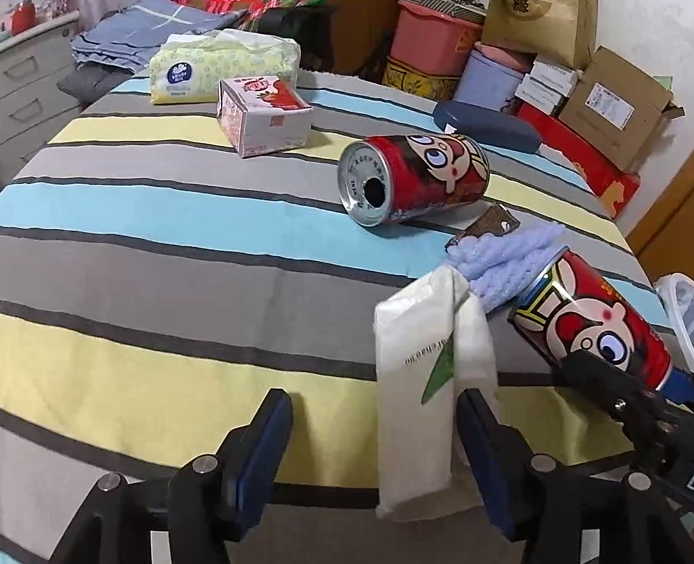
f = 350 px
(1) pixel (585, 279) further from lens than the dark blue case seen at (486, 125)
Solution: No
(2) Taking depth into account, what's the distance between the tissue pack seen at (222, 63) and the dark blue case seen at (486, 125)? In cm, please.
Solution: 26.4 centimetres
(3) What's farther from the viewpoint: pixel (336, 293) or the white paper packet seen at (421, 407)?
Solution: Pixel (336, 293)
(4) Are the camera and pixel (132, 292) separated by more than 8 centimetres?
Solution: Yes
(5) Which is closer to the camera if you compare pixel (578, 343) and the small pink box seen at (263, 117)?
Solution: Pixel (578, 343)
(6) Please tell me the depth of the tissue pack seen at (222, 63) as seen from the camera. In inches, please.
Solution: 9.4 inches
